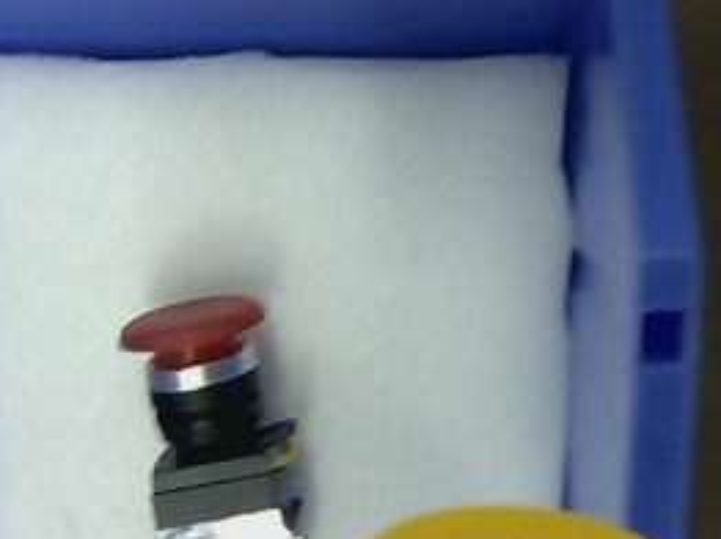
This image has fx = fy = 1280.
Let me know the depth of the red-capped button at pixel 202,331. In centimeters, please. 31.6
